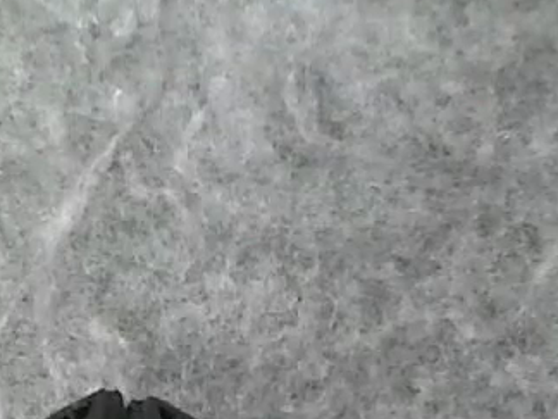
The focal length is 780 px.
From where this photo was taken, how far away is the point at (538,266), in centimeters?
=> 14
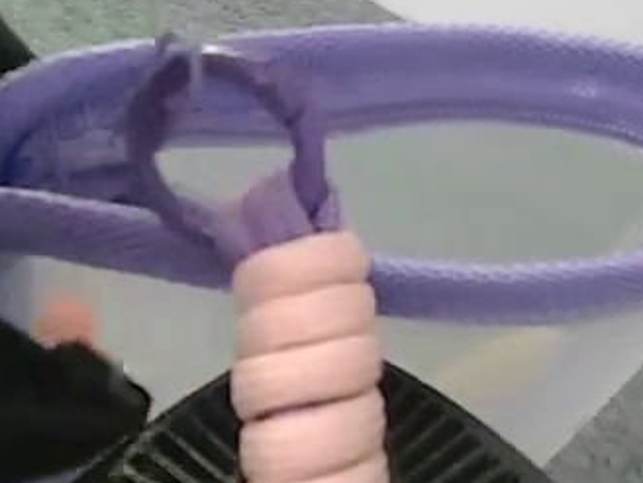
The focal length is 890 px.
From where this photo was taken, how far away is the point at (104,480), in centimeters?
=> 10
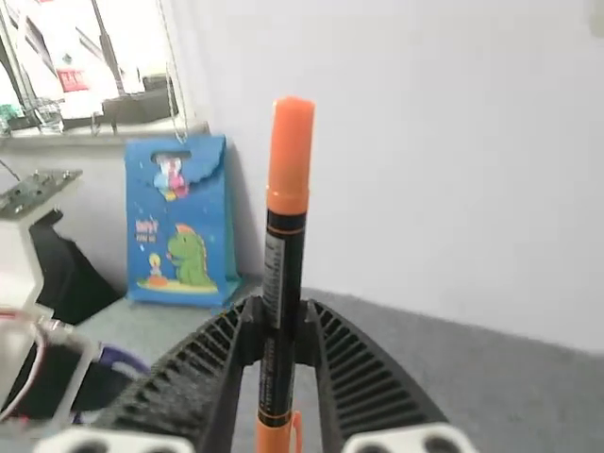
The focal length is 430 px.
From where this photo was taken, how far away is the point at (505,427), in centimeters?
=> 41
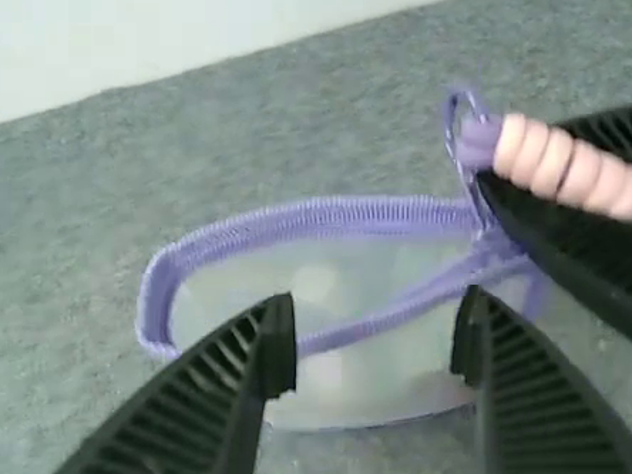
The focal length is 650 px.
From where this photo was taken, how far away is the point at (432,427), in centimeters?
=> 33
